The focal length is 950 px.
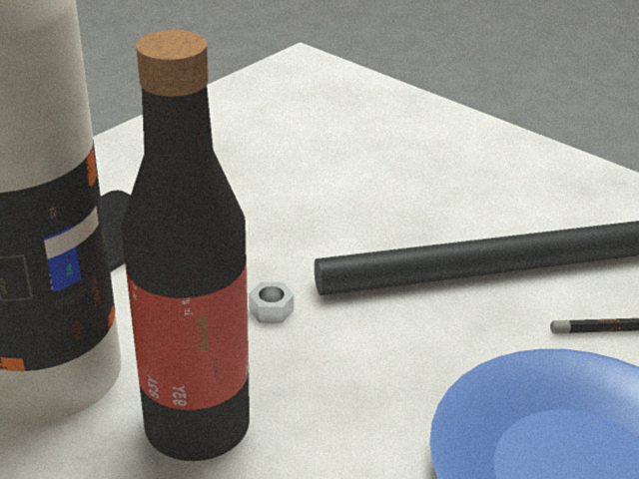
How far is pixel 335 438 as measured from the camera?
0.53 meters

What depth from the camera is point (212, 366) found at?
1.571ft

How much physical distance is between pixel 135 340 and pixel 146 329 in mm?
22

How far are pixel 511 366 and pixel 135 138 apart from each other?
1.291ft

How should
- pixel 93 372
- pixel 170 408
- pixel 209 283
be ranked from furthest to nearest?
pixel 93 372 → pixel 170 408 → pixel 209 283

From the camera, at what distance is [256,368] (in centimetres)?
57.6

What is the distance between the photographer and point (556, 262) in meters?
0.66

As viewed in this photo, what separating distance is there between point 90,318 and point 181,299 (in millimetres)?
92

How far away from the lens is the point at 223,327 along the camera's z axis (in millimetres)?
469

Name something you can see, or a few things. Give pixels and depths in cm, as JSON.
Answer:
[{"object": "nut", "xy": [271, 302], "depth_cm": 60.6}, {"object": "bottle", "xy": [186, 262], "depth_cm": 43.7}]

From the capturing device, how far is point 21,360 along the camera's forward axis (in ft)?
1.66

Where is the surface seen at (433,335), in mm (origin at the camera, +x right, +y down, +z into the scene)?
(73, 62, 605)

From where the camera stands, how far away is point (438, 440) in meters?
0.51

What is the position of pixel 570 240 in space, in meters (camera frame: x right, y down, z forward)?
(0.174, 0.001, 0.654)

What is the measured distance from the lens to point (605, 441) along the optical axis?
1.741 ft

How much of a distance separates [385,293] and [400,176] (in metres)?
0.15

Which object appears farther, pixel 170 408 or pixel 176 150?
pixel 170 408

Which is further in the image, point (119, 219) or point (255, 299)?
point (119, 219)
